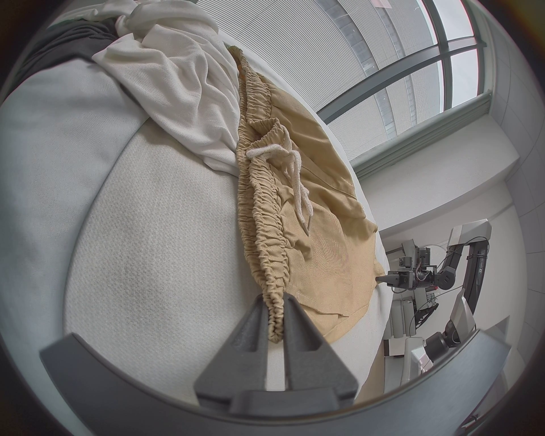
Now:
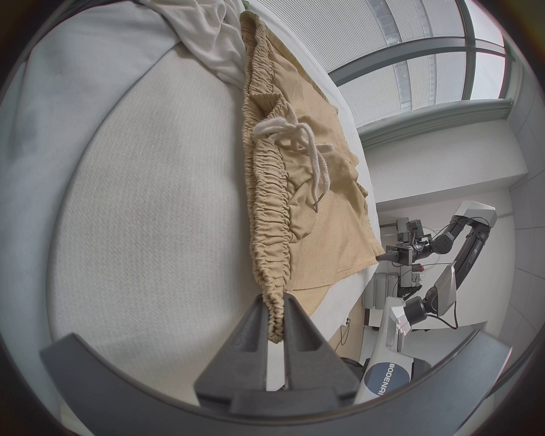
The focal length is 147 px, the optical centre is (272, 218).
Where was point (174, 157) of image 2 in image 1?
[165, 334]
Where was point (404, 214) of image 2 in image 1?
[408, 236]
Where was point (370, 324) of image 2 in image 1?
[391, 354]
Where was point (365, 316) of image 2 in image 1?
[385, 348]
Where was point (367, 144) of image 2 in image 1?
[361, 174]
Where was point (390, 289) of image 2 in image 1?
[407, 315]
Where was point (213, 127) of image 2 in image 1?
[205, 260]
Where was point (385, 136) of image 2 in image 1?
[377, 164]
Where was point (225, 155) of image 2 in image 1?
[226, 297]
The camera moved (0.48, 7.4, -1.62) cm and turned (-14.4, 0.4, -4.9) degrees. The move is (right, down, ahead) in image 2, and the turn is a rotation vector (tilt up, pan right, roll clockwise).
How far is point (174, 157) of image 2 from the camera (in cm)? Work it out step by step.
Match in image 1: (165, 334)
Lens distortion: too large to triangulate
Depth ~ 7.5 cm
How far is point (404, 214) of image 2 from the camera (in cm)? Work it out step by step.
Match in image 1: (408, 236)
Lens distortion: too large to triangulate
Depth ~ 192.4 cm
